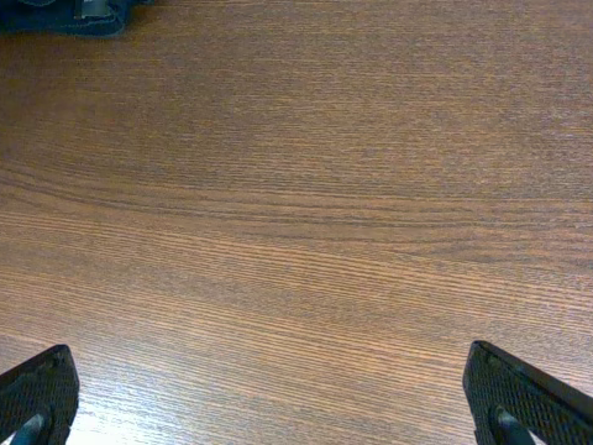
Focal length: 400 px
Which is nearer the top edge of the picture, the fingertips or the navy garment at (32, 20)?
The navy garment at (32, 20) is nearer the top of the picture than the fingertips.
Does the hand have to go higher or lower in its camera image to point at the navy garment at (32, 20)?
Up.
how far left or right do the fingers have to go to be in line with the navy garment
Best guess: 202 mm to the left.
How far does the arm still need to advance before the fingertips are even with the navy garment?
That'd be 301 mm.
